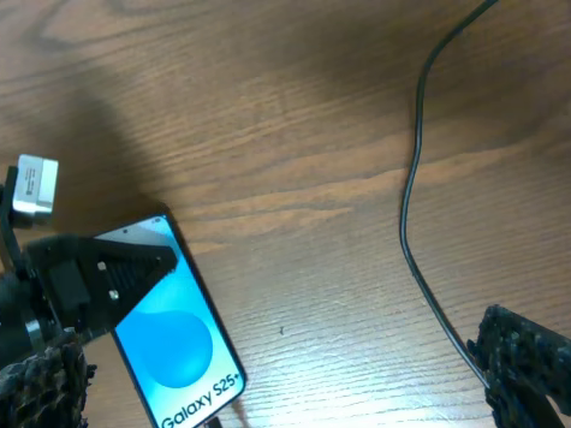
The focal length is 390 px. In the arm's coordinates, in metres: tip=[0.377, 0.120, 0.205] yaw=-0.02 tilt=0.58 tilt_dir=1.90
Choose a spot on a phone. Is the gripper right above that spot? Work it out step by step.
Phone: pixel (178, 352)
Where the gripper would land: (329, 291)
Error right in the image: about -0.118 m
Error up in the image: about -0.050 m
Image right, in the arm's axes = (cos(yaw), sin(yaw)) = (cos(-0.02), sin(-0.02)) = (1.000, -0.020)
Image up, in the arm's axes = (-sin(yaw), cos(yaw)) = (0.020, 1.000)
Move = error right * image right + error up * image up = -0.118 * (1.000, -0.020) + (-0.050) * (0.020, 1.000) = (-0.119, -0.048) m
New position = tip + move = (0.377, 0.120) + (-0.119, -0.048) = (0.258, 0.072) m
Distance to move = sqrt((-0.119)^2 + (-0.048)^2) = 0.128 m
Lined up (within 0.02 m)? 0.128 >= 0.02, so no
